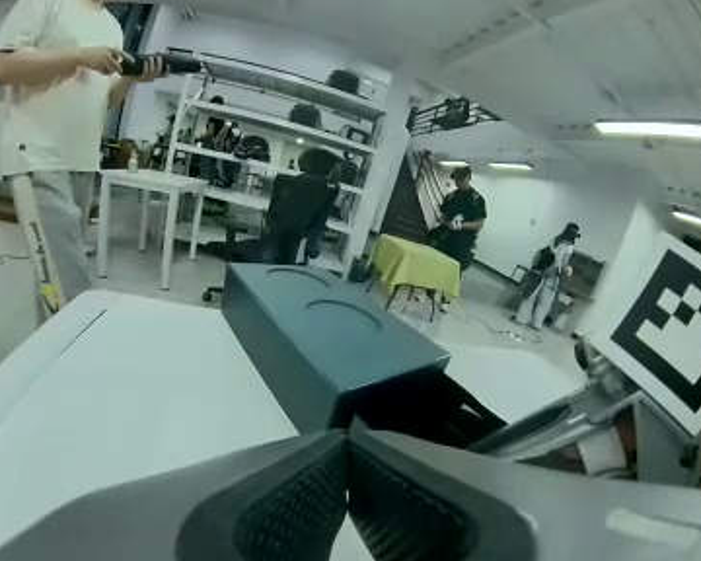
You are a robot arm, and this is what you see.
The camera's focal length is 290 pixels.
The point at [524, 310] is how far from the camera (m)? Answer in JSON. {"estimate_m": 3.836}
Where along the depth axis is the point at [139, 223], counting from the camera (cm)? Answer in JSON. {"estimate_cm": 308.4}
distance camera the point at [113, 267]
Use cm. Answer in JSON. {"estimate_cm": 195.9}
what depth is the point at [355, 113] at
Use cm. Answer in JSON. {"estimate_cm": 297.0}
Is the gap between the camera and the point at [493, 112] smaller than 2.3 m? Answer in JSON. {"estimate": false}
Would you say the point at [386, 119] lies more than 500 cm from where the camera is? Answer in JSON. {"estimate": false}
